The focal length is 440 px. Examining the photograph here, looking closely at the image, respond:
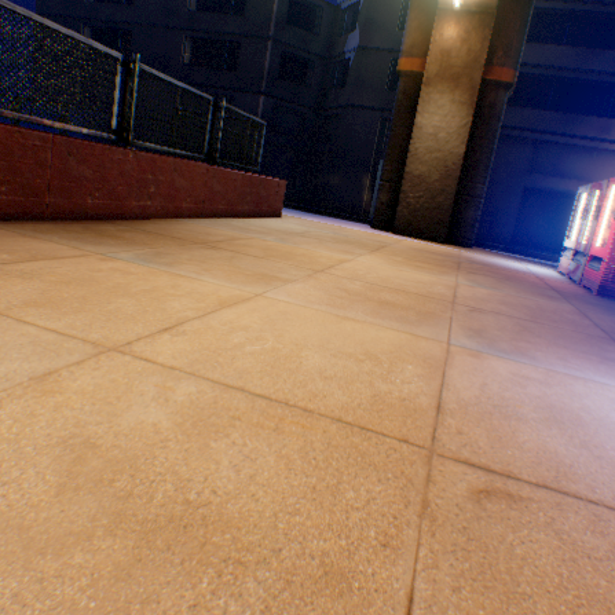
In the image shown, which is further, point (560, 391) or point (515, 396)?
point (560, 391)

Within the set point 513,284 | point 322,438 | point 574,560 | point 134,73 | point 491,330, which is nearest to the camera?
point 574,560

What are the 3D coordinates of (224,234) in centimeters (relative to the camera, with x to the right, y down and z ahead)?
(-117, -109, 644)

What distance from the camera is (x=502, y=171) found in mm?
21204

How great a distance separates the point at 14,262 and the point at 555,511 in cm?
355

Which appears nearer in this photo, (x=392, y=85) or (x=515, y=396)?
(x=515, y=396)

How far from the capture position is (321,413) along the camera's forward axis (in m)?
1.85

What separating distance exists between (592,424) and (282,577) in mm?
1811

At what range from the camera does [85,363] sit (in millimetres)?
1966

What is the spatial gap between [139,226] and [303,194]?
74.1 feet

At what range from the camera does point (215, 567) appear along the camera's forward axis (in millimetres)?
1098

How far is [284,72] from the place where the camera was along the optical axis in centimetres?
2512

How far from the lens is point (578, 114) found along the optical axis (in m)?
19.4

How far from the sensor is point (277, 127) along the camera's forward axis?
2572 cm

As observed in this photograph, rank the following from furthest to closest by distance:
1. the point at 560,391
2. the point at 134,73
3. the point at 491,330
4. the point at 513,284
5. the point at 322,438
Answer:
the point at 513,284 → the point at 134,73 → the point at 491,330 → the point at 560,391 → the point at 322,438

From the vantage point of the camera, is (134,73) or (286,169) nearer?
(134,73)

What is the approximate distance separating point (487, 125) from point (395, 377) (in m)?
11.4

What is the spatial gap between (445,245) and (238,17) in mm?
20688

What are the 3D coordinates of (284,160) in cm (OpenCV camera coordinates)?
(-137, -913, 2650)

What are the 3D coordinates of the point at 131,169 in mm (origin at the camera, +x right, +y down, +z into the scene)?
(-2350, -1884, 6008)

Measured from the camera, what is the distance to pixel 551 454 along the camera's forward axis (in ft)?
5.92

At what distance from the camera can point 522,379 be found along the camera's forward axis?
8.56ft

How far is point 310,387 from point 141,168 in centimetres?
523
